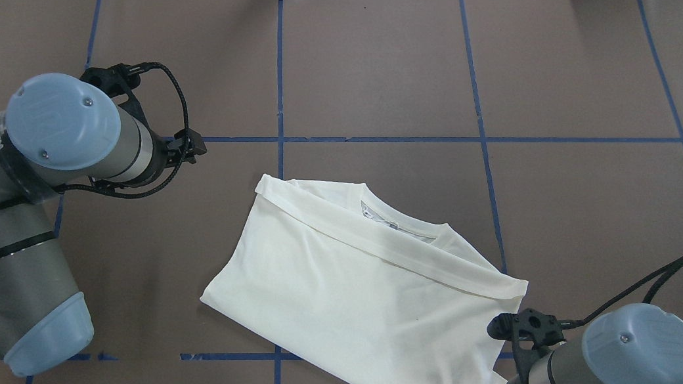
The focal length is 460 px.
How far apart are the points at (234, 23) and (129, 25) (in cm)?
22.6
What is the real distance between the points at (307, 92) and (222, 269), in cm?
39.5
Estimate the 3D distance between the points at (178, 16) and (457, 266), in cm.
77.0
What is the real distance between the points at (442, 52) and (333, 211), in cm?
44.1
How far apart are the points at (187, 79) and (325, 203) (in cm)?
38.9
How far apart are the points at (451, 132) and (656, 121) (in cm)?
42.4
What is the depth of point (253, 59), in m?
0.972
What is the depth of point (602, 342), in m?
0.399
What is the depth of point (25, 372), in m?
0.393
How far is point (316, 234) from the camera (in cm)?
81.8
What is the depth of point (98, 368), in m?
0.745
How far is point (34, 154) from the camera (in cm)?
36.2
